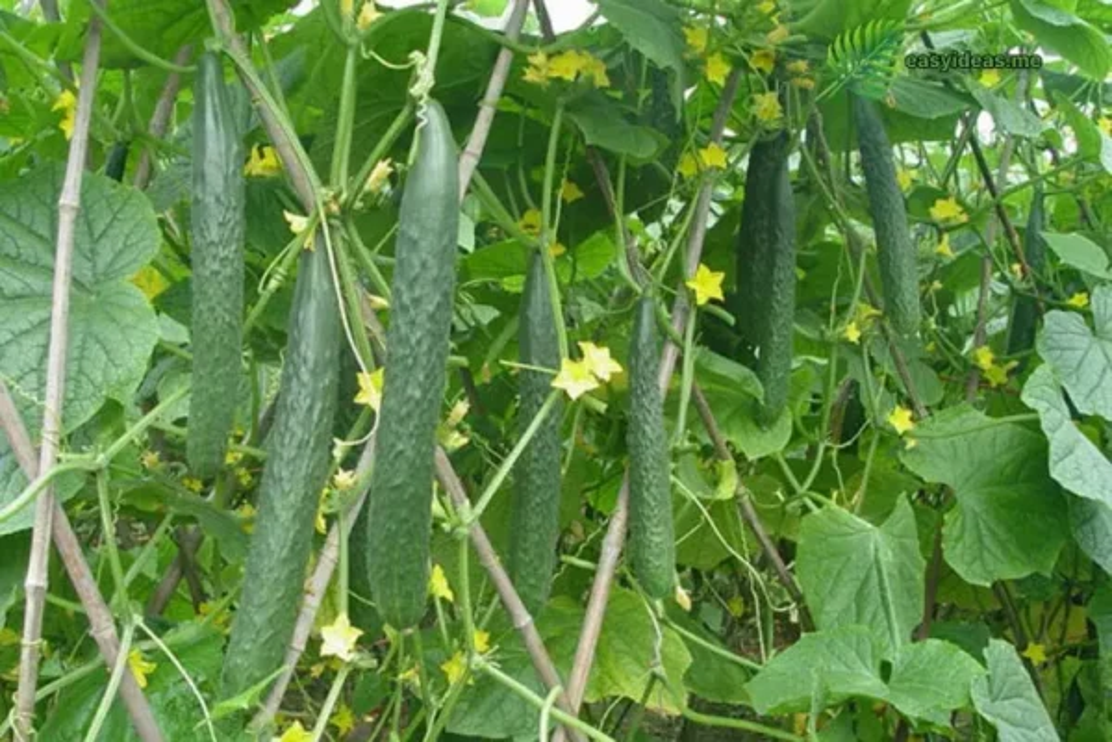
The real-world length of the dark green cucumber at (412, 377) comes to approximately one foot.
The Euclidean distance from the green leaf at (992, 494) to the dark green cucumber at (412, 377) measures two feet.
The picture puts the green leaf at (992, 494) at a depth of five feet.
